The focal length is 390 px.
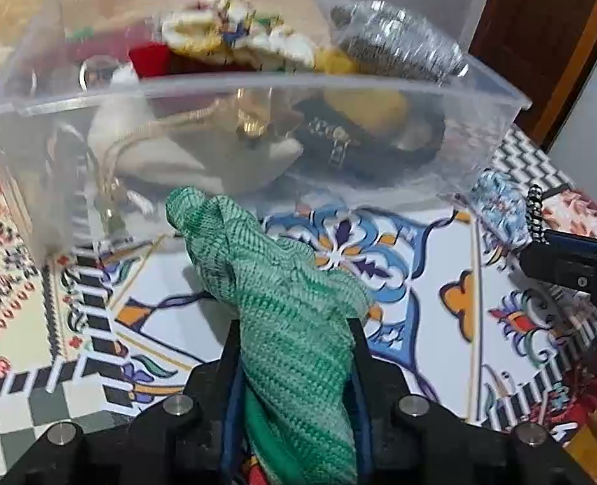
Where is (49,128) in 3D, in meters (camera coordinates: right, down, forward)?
(-0.078, -0.035, 0.101)

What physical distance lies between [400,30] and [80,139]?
173mm

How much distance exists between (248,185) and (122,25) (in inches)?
6.27

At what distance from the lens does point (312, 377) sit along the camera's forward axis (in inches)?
3.65

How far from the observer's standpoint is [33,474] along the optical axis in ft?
0.171

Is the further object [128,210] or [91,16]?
[91,16]

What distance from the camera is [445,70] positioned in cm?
19.1

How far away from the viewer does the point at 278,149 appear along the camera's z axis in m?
0.151

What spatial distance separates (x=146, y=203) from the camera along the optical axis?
0.147 m

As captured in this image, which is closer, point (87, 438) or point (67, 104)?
point (87, 438)

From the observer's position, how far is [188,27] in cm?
14.8

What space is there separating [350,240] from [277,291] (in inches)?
3.37

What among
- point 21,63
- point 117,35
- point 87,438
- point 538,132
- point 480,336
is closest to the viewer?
point 87,438

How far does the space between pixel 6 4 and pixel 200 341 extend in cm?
68.1

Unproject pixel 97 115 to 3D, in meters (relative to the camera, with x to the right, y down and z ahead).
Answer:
(-0.063, -0.040, 0.107)

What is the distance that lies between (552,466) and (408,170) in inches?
6.24

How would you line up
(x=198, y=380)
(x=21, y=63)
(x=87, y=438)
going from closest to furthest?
(x=87, y=438), (x=198, y=380), (x=21, y=63)

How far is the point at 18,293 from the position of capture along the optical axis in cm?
13.0

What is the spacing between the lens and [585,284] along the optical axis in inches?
5.56

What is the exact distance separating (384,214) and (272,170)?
73 millimetres

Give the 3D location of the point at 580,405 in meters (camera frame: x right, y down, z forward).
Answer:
(0.133, 0.078, 0.138)

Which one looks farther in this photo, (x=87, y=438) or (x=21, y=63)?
(x=21, y=63)

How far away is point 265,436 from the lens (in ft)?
0.302
